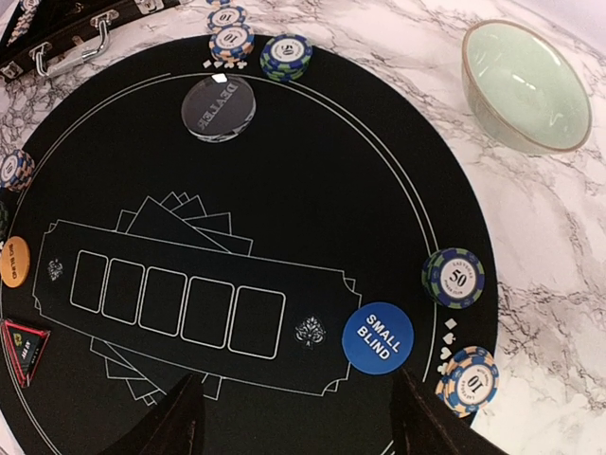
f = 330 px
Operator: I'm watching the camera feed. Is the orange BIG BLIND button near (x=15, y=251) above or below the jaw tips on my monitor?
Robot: The orange BIG BLIND button near (x=15, y=251) appears above the jaw tips in the 2D image.
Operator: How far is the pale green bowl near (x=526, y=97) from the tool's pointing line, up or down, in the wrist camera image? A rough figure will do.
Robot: Nudge it 9 centimetres up.
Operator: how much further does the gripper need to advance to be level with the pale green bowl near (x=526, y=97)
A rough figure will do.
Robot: Roughly 17 centimetres.
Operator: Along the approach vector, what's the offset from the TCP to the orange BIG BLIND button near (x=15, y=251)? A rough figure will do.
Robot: Around 14 centimetres forward.
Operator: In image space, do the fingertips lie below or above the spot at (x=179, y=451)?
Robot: The fingertips appear above the spot at (x=179, y=451) in the camera image.
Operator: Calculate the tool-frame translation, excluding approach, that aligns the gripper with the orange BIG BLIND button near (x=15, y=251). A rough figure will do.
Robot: The gripper should go 27 centimetres left and 4 centimetres down.
